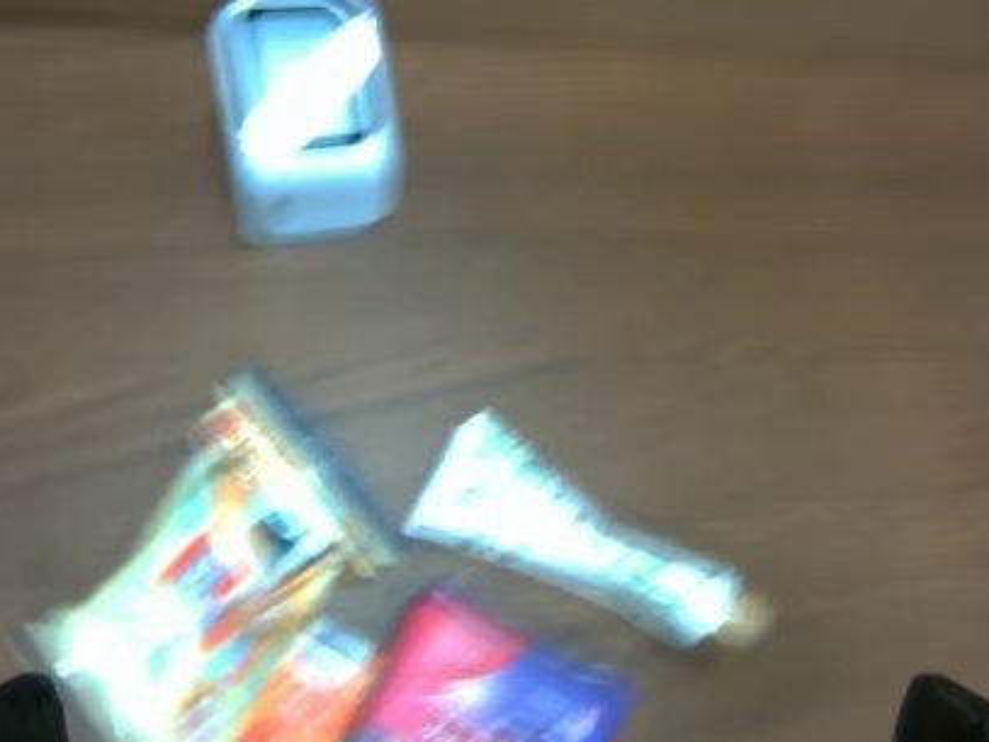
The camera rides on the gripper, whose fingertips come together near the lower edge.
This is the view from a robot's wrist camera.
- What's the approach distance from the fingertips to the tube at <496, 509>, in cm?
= 34.8
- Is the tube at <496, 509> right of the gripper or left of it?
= right
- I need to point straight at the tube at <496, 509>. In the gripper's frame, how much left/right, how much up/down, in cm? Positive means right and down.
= [2.0, 18.0]
